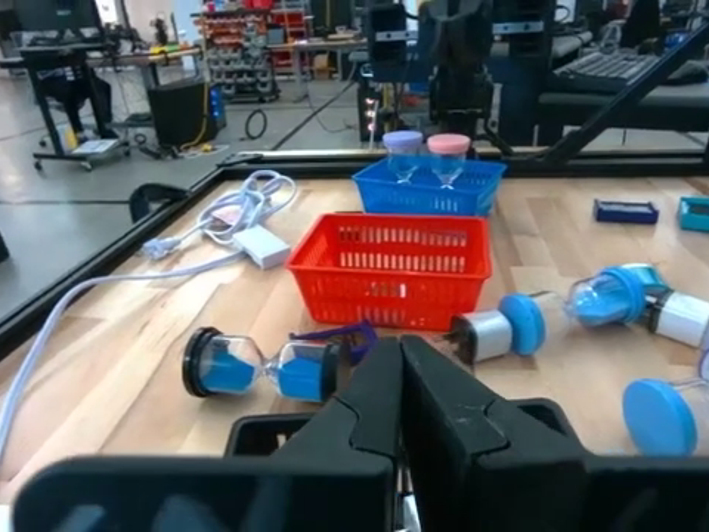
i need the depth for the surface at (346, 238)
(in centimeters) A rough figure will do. It's roughly 45cm from the lens.
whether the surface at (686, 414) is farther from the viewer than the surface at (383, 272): no
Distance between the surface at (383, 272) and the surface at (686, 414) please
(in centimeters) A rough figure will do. Estimated: 20cm.
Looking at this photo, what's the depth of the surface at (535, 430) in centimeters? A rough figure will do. About 6cm.
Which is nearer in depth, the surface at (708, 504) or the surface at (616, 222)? The surface at (708, 504), I think.
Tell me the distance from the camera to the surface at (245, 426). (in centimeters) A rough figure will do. 22cm, roughly.
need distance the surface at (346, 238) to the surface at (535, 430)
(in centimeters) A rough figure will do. Around 40cm.
